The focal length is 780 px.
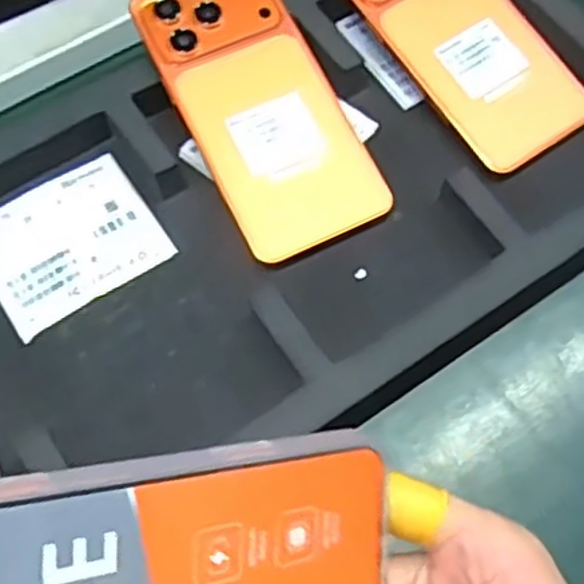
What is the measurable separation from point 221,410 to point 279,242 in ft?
0.287

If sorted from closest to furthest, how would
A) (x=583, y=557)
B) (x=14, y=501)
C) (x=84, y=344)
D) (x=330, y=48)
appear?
1. (x=14, y=501)
2. (x=583, y=557)
3. (x=84, y=344)
4. (x=330, y=48)

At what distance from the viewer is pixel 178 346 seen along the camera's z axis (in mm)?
369

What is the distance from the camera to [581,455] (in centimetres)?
35.2

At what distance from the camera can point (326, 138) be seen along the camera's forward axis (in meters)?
0.401

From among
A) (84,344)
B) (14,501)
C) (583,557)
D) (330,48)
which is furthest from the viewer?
(330,48)

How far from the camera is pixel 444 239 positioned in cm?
38.1

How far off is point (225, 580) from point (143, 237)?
22.9cm

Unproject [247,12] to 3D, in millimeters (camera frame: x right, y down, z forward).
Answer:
(-23, -148, 418)

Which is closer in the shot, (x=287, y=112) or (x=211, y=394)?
(x=211, y=394)

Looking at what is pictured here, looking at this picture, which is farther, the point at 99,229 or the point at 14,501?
the point at 99,229

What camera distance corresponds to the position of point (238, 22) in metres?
0.417

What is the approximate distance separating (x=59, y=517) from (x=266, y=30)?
309mm

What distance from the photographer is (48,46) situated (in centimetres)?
44.8

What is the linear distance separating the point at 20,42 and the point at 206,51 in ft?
0.373

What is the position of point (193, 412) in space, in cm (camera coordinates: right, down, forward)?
(-4.4, 5.4, 35.1)

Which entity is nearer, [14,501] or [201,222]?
[14,501]

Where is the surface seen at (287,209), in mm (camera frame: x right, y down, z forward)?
(-2, -41, 388)

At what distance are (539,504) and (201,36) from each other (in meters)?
0.288

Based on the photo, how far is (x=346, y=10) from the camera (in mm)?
438

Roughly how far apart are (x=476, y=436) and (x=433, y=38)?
0.216 metres

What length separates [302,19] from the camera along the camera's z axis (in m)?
0.427

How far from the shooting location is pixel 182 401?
35.4cm
